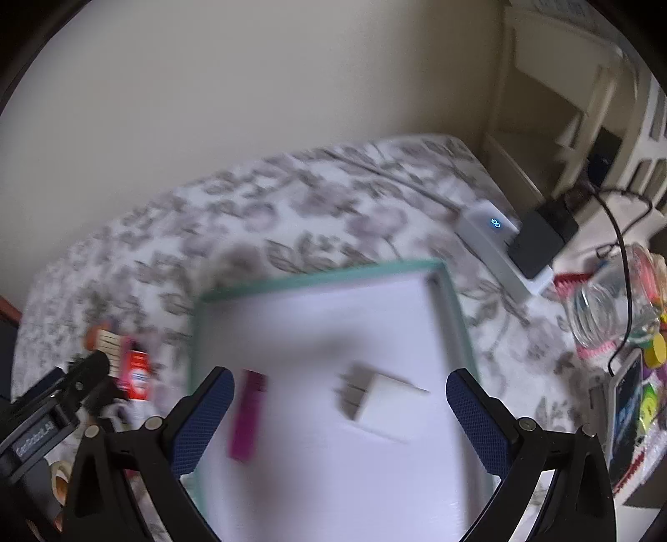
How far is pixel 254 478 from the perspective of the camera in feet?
0.546

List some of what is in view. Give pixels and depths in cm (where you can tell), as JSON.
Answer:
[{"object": "glass jar", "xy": [608, 300]}, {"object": "white power strip", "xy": [491, 246], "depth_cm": 21.7}, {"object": "magenta bar", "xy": [246, 417], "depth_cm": 18.4}, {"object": "charger plug", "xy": [383, 407], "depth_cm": 16.2}, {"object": "tray", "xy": [321, 279], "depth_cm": 22.1}, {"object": "comb", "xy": [106, 340]}]

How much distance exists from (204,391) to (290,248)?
20.5cm

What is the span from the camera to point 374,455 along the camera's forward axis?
6.69 inches

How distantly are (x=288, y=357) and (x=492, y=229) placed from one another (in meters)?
0.232

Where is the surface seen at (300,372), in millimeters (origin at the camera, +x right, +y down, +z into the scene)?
(-31, 66, 206)

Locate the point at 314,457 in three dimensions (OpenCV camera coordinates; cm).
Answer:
(-1.8, 12.9, 17.3)

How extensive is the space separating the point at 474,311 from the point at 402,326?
72 mm

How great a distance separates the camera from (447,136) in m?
0.344

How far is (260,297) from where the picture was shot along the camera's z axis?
0.230 m

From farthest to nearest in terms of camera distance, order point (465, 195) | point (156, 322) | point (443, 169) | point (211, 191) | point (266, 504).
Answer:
1. point (211, 191)
2. point (443, 169)
3. point (465, 195)
4. point (156, 322)
5. point (266, 504)

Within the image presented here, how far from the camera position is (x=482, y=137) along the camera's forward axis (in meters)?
0.371

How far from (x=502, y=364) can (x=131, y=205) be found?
64.2 centimetres

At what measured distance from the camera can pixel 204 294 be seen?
21.9 centimetres

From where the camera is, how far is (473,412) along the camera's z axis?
0.079 metres

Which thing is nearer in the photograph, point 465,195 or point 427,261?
point 427,261

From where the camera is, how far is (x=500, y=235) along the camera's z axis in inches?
8.53

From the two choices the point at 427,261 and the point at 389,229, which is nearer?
the point at 427,261
